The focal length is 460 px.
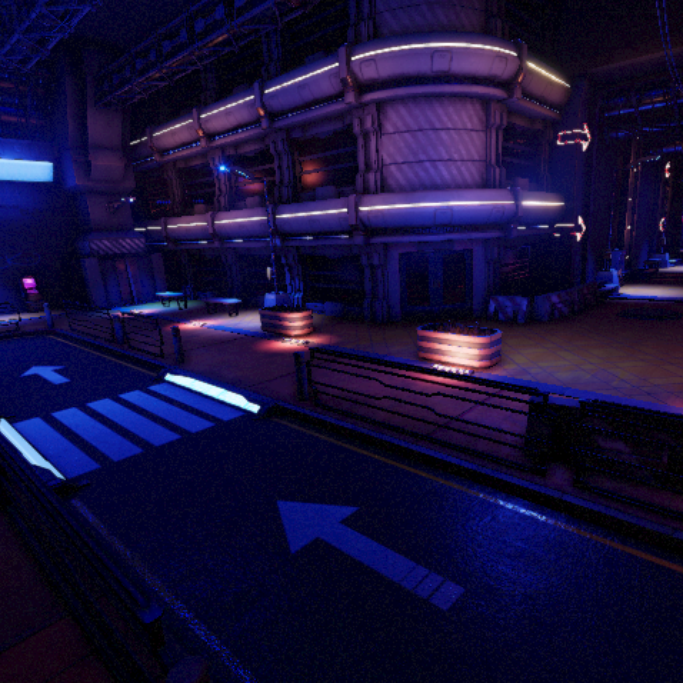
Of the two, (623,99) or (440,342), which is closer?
(440,342)

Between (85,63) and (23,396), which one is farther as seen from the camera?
(85,63)

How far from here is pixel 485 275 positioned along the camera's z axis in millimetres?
17108

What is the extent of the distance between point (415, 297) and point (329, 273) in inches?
167

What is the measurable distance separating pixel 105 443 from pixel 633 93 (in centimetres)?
2372

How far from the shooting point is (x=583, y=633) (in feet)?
12.8

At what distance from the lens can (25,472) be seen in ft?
15.9

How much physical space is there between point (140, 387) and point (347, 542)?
28.5ft

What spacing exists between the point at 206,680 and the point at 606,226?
2765cm

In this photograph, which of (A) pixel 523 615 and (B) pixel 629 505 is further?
(B) pixel 629 505

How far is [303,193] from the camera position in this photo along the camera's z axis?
1972 centimetres

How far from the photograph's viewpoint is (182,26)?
1773cm

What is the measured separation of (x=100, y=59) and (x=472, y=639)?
93.2ft

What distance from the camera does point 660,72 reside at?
17983 millimetres

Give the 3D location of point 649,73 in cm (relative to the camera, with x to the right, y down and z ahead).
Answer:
(1297, -1123, 1815)

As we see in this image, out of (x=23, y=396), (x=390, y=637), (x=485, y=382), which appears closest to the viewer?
(x=390, y=637)

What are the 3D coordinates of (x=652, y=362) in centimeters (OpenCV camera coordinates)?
(767, 51, 1050)

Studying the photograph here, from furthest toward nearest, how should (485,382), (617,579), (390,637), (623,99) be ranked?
1. (623,99)
2. (485,382)
3. (617,579)
4. (390,637)

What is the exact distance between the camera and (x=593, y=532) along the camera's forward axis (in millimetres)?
5168

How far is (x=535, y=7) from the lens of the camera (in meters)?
18.0

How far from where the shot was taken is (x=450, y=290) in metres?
17.4

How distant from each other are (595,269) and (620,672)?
2397 cm

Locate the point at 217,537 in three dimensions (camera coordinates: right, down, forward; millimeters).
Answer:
(-1510, 2468, 5870)
